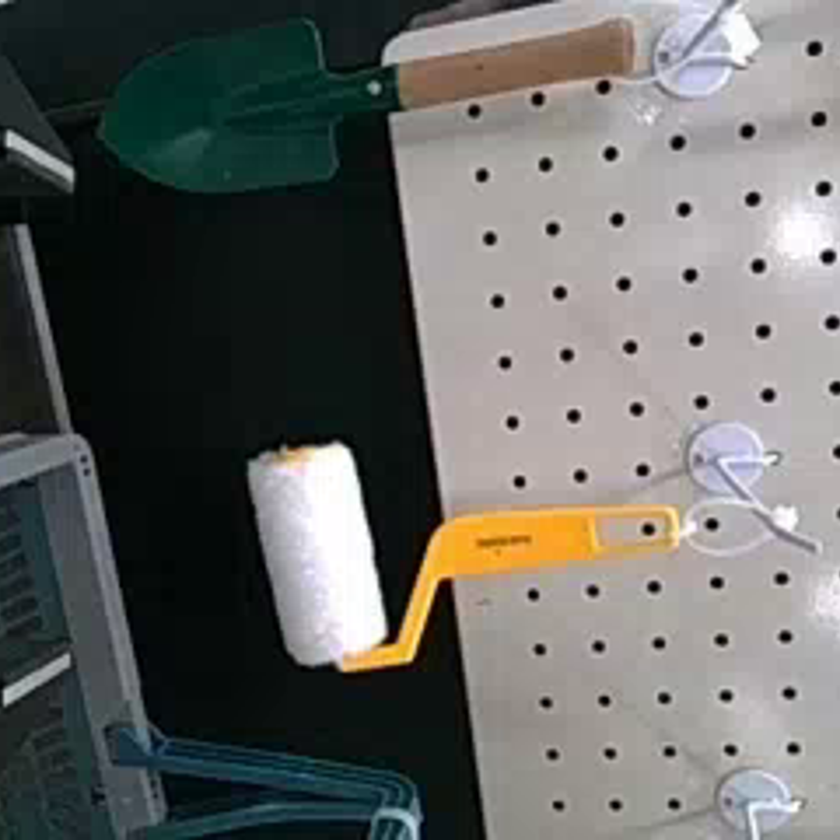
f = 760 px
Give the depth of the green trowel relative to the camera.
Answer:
30.2 centimetres
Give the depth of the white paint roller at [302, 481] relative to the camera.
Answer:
28.2 centimetres
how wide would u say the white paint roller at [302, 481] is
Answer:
4.0 centimetres
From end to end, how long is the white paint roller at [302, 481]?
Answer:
8.0 centimetres
